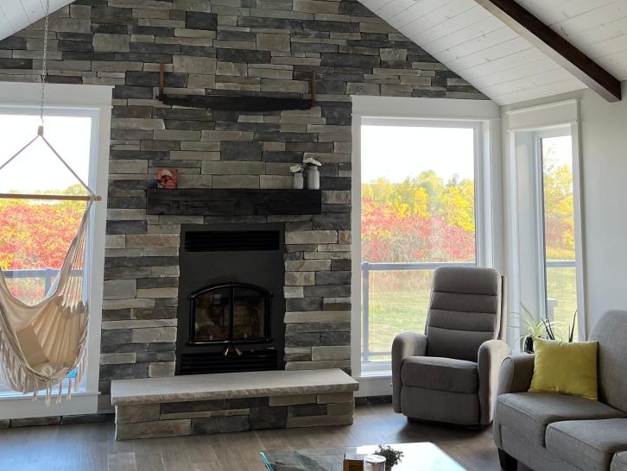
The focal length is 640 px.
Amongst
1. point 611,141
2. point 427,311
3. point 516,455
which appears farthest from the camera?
point 427,311

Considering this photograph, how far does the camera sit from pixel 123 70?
16.4 feet

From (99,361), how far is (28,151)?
5.51ft

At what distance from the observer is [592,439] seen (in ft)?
10.2

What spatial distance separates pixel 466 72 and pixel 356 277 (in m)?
2.01

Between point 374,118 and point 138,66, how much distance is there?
1.98 meters

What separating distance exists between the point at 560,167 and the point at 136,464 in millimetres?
3899

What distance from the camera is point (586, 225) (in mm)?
4702

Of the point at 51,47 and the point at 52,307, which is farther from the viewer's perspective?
the point at 51,47

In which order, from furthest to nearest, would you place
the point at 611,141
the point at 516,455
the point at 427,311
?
the point at 427,311, the point at 611,141, the point at 516,455

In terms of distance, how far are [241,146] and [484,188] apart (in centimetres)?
221

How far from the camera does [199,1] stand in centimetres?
513

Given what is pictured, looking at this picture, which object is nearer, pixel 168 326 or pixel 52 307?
pixel 52 307

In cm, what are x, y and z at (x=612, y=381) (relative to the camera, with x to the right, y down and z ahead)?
(178, 87, 377)

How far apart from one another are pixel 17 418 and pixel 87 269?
3.83ft

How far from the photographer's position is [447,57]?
5.41 meters

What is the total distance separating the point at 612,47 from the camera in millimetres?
4049

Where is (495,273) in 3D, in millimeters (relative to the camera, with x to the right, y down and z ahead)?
(1443, 305, 5042)

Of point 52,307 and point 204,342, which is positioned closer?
point 52,307

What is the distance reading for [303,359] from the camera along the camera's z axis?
524cm

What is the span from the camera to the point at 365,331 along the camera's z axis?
5541 millimetres

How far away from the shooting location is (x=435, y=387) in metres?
4.65

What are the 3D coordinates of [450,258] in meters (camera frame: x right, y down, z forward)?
(1.23, 0.20, 5.70)
